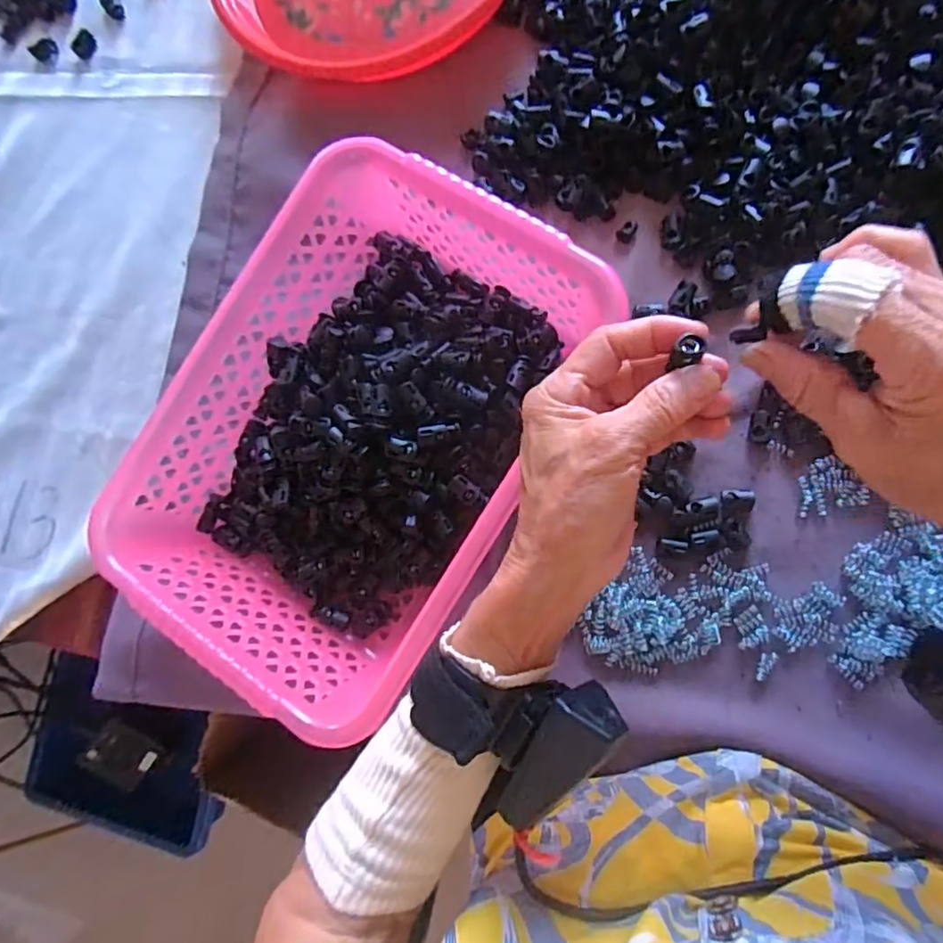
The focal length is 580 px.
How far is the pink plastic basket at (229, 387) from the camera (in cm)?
36.7
